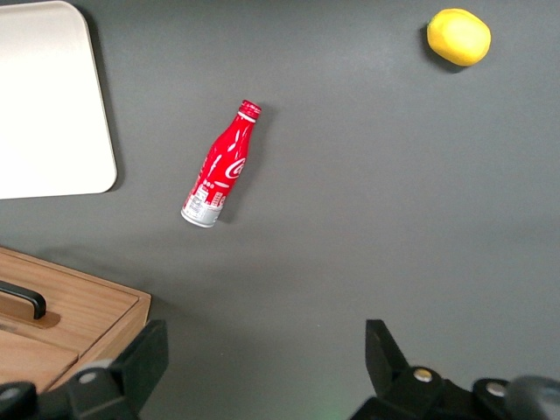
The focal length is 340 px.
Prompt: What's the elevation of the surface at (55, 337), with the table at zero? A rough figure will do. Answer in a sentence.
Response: Relative to the table, the height of the surface at (55, 337) is 14 cm.

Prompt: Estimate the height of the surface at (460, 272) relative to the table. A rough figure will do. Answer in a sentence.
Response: The surface at (460, 272) is 0 cm above the table.

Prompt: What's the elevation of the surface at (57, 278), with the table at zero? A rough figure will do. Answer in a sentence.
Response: Measured up from the table, the surface at (57, 278) is at 3 cm.

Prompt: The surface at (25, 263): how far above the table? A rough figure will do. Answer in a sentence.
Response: Measured up from the table, the surface at (25, 263) is at 2 cm.

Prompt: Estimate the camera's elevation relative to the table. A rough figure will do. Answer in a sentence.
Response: The camera is 50 cm above the table.

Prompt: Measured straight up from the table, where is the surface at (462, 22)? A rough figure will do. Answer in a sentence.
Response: Measured up from the table, the surface at (462, 22) is at 5 cm.

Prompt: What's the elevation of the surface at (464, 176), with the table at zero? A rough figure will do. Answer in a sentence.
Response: Relative to the table, the height of the surface at (464, 176) is 0 cm.

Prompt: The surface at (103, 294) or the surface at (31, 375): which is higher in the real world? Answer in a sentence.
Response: Of the surface at (103, 294) and the surface at (31, 375), the surface at (31, 375) is higher.

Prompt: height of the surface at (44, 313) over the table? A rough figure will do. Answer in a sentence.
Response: Relative to the table, the height of the surface at (44, 313) is 11 cm.

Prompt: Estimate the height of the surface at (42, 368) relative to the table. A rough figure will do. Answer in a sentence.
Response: Relative to the table, the height of the surface at (42, 368) is 19 cm.

